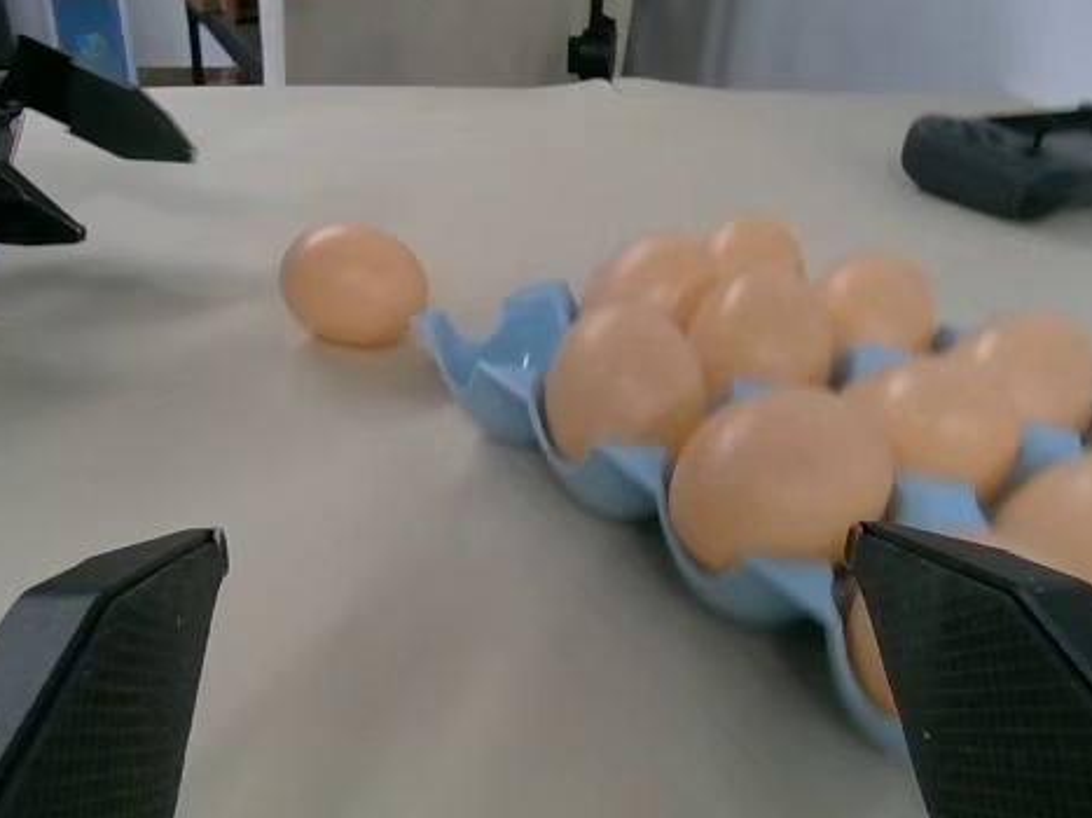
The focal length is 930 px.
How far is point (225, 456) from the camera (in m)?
0.272
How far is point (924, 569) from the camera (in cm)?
8.9
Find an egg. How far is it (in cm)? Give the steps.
Location: (351, 279)
Edge pixels: (281, 285), (426, 285)
Size in pixels = 426 − 281 = 145 px
Actual size ≈ 5.0 cm
Distance from the camera = focal length × actual size / size in pixels = 930 × 5.0 / 145 = 32.1 cm
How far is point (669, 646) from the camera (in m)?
0.216
